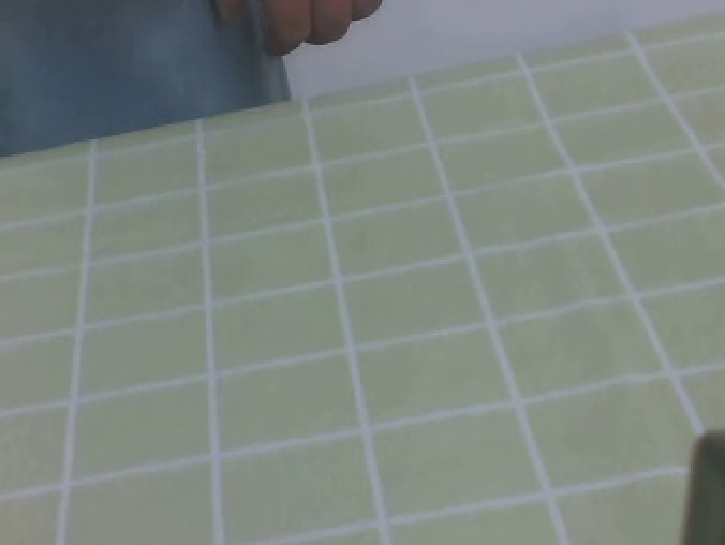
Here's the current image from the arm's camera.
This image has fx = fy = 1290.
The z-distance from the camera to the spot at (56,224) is 642 millimetres.
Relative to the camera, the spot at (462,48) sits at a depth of 826 millimetres.
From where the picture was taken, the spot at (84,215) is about 647 millimetres away.
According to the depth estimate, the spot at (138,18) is 686 millimetres from the camera.
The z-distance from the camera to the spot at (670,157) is 624 millimetres.
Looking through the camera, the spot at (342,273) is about 576 millimetres away.
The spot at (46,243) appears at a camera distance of 628 millimetres.
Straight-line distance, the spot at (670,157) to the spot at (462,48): 235 millimetres.
